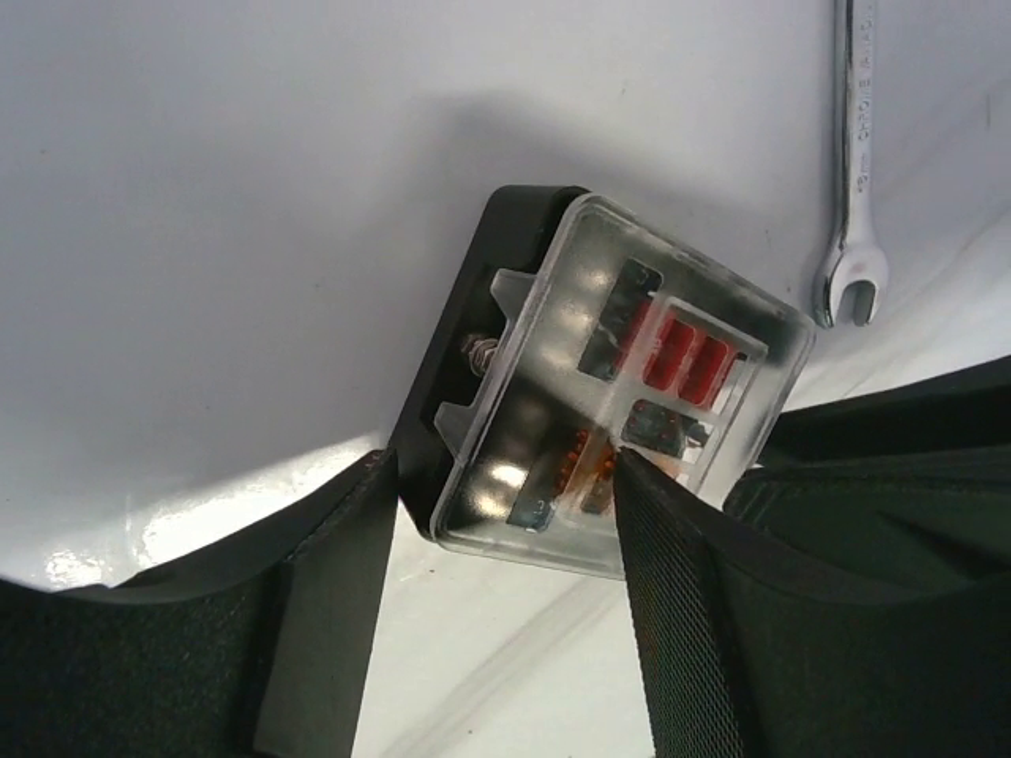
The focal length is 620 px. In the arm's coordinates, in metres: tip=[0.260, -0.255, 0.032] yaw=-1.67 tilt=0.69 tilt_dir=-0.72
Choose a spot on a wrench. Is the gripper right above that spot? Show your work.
Wrench: at (855, 261)
Where the gripper would land: (479, 455)
Error right in the picture ~ 0.150 m
Error up in the picture ~ 0.035 m
Picture right, in the arm's axes = (cos(yaw), sin(yaw)) = (cos(-1.67), sin(-1.67)) = (-0.099, -0.995)
Picture up, in the arm's axes = (-sin(yaw), cos(yaw)) = (0.995, -0.099)
Move = error right * picture right + error up * picture up = 0.150 * (-0.099, -0.995) + 0.035 * (0.995, -0.099) = (0.020, -0.153) m
New position = tip + move = (0.260, -0.255) + (0.020, -0.153) = (0.280, -0.408) m
Distance to move = sqrt(0.020**2 + (-0.153)**2) = 0.154 m
Lined up (within 0.02 m)? 0.154 >= 0.02, so no
